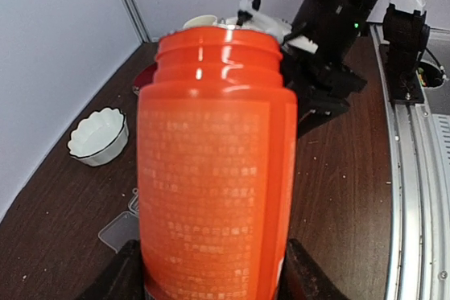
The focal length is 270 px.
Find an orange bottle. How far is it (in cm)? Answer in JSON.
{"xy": [218, 117], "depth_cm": 6.5}
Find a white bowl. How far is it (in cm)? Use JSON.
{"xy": [100, 137], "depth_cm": 55.3}
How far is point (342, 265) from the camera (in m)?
0.265
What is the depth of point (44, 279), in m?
0.339
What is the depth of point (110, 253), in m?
0.357
